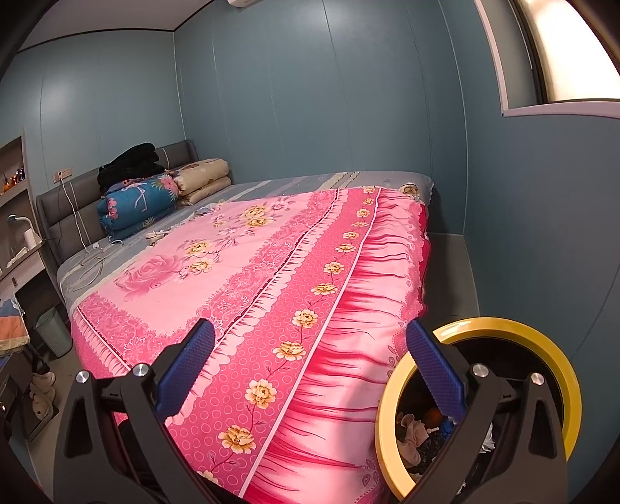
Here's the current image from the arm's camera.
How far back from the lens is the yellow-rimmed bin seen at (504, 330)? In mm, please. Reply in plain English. I'd say 235 millimeters.
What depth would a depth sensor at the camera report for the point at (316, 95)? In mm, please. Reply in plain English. 1524 millimeters.
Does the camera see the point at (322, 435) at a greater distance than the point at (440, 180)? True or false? false
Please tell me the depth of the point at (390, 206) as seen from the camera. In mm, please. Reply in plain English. It's 817 millimeters away.
